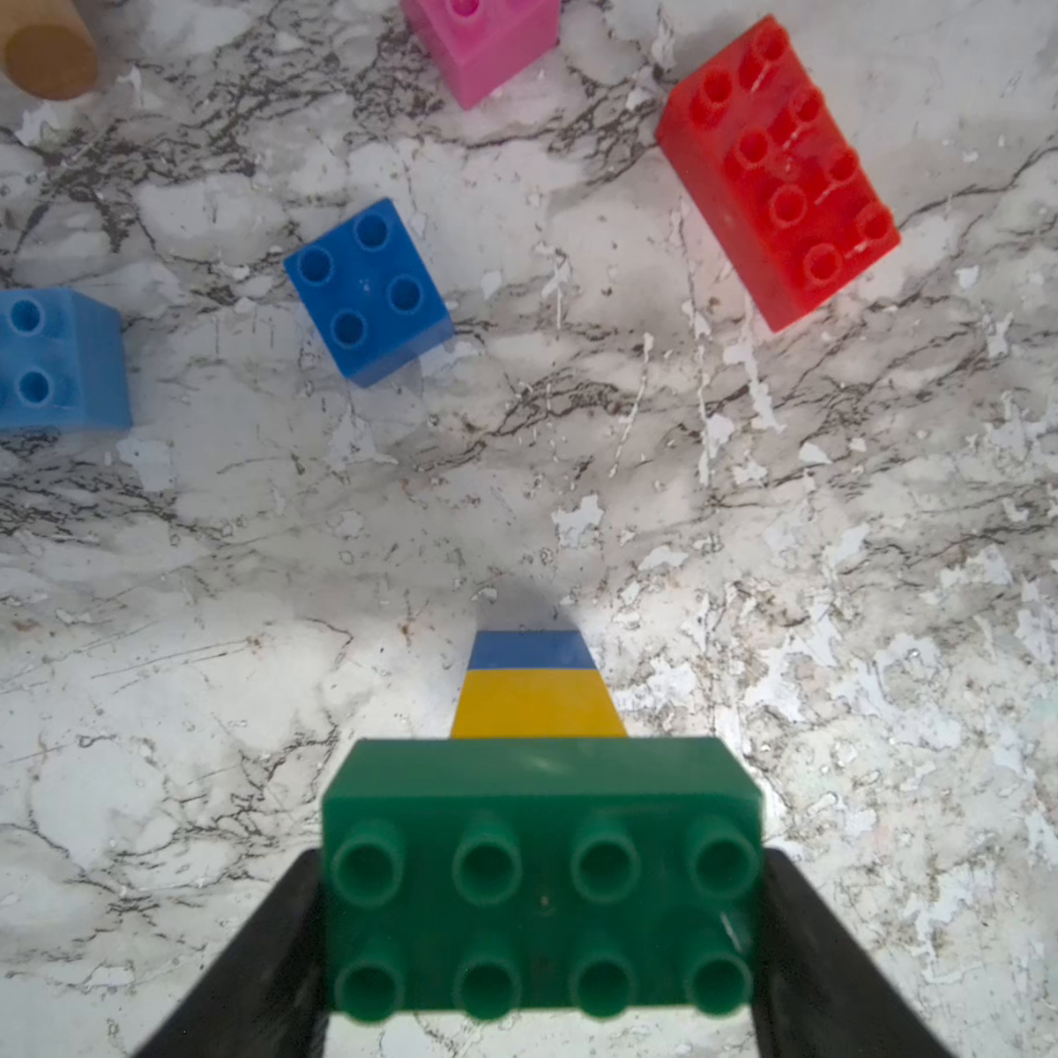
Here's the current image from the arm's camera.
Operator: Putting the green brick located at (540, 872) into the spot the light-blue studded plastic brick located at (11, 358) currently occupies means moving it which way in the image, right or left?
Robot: left
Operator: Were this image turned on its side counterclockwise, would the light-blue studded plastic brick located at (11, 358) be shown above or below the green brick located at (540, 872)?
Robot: below
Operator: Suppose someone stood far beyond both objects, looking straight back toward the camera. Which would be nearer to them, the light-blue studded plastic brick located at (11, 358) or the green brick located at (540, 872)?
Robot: the light-blue studded plastic brick
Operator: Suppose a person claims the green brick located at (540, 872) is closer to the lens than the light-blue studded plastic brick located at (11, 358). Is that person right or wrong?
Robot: right
